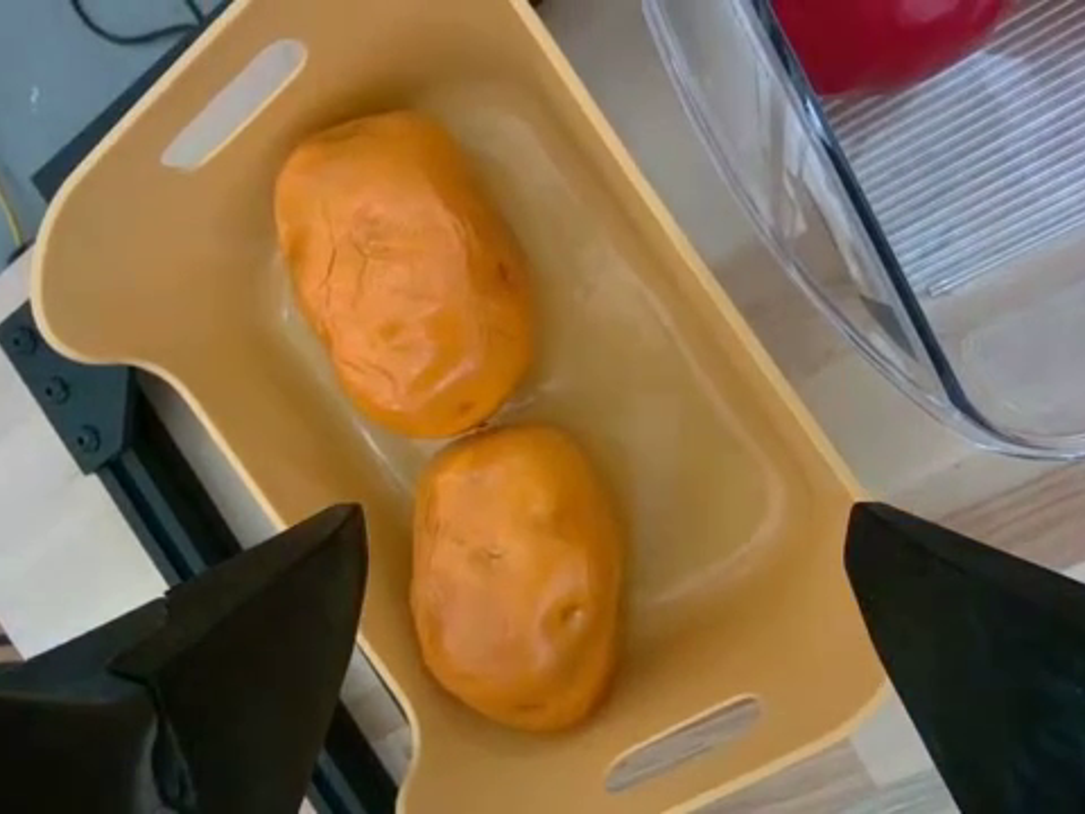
To slide the orange-yellow bin @ (159, 290) to the nearest side edge of the photo, which way should it move, left or right?
A. right B. left
B.
If every pixel's x were replaced by width minus x, which side would the orange-yellow bin @ (159, 290) land on, left or right?
A. left B. right
B.
